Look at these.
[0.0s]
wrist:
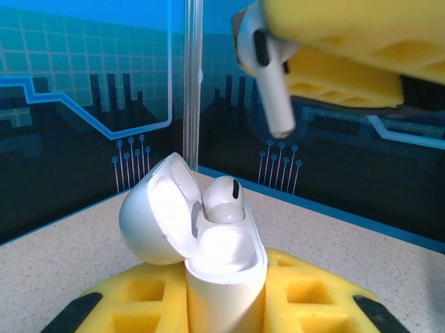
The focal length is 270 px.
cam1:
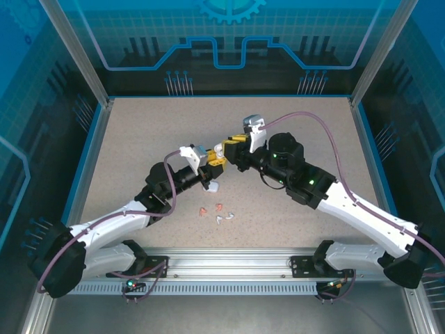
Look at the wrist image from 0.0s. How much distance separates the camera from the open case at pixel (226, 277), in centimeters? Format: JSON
{"estimate_cm": 6.1}

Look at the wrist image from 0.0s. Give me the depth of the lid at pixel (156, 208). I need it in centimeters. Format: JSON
{"estimate_cm": 6.1}

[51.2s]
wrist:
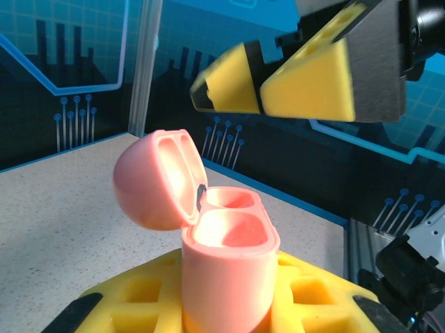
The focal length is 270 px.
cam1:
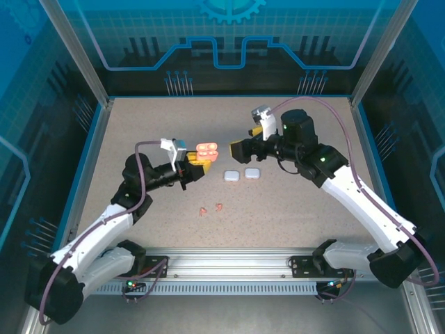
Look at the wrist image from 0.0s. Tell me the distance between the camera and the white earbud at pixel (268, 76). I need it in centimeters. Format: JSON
{"estimate_cm": 5.8}

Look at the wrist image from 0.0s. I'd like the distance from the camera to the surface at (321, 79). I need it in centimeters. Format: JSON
{"estimate_cm": 8.1}

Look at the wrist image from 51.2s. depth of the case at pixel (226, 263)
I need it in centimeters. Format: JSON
{"estimate_cm": 4.9}

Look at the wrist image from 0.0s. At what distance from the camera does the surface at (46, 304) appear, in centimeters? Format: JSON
{"estimate_cm": 38.7}

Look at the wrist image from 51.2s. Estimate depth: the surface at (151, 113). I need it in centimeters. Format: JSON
{"estimate_cm": 90.1}

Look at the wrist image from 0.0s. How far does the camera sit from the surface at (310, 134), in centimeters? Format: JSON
{"estimate_cm": 69.7}

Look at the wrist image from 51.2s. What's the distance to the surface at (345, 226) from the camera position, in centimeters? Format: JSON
{"estimate_cm": 72.5}

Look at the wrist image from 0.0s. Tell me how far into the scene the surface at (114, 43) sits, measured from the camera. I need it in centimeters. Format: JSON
{"estimate_cm": 61.1}

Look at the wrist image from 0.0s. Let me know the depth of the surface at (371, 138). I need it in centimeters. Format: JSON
{"estimate_cm": 62.2}

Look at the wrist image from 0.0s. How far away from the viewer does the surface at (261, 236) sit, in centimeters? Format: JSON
{"estimate_cm": 57.0}

